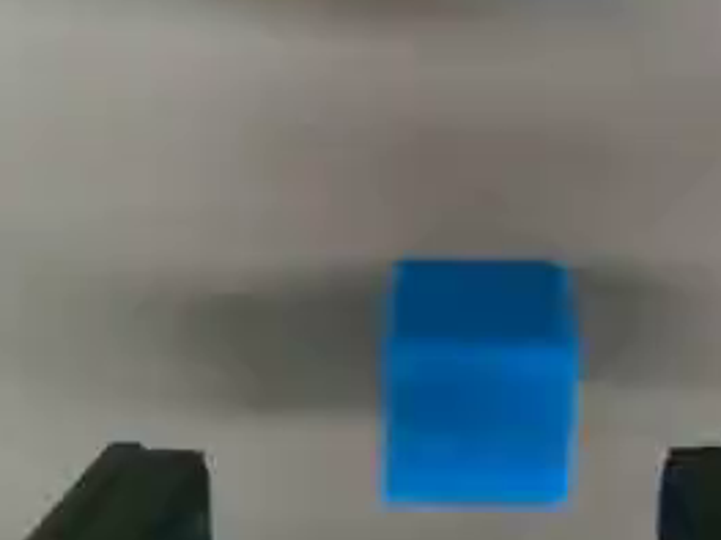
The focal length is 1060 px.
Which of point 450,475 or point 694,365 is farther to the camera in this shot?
point 694,365

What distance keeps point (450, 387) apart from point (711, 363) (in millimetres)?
70

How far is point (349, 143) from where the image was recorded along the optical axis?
21.1cm

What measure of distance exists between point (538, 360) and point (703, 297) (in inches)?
2.10

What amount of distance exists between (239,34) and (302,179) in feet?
0.103

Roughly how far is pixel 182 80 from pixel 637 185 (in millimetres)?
92

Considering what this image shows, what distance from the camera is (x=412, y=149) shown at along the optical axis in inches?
8.30

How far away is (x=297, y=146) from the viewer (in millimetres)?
212

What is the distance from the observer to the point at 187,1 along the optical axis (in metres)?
0.201

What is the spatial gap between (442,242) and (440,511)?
6.7 centimetres

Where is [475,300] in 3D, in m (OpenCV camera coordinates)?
(0.022, 0.006, 0.204)

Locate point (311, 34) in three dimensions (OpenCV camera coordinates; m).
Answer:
(-0.009, -0.045, 0.202)

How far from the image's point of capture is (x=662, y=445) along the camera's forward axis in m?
0.237

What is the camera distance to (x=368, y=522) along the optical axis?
0.822ft

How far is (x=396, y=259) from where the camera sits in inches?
8.71

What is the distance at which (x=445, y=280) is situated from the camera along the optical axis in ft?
0.694

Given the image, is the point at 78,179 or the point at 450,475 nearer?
the point at 450,475

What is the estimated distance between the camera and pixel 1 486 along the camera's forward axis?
0.253 metres

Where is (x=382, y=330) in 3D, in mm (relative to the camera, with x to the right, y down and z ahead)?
(5, 12, 229)

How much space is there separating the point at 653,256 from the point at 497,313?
0.041 m
